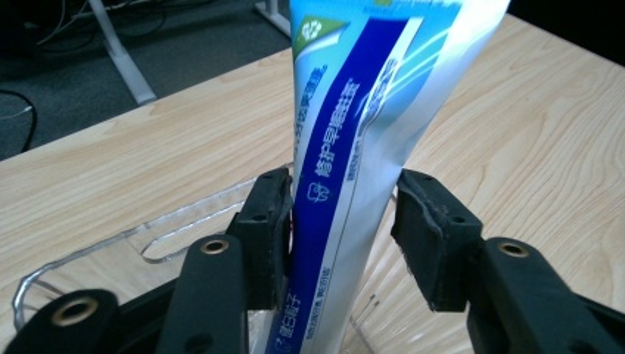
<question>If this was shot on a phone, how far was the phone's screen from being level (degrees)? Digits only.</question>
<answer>36</answer>
